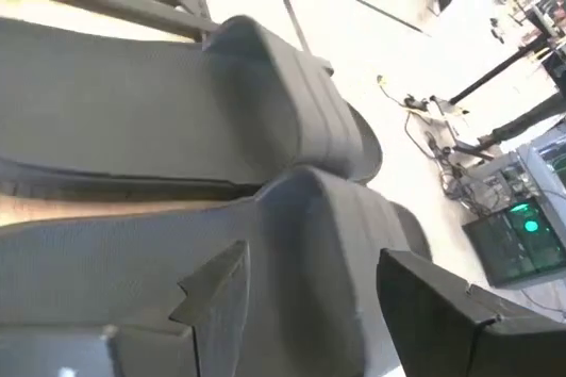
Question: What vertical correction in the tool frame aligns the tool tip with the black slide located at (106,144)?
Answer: Up 1.1 inches.

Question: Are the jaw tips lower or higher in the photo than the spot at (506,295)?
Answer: Higher.

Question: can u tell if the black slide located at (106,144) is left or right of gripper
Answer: Left.

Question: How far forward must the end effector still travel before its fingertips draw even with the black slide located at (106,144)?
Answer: 1.4 inches.

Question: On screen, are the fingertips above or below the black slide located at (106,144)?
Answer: Below.

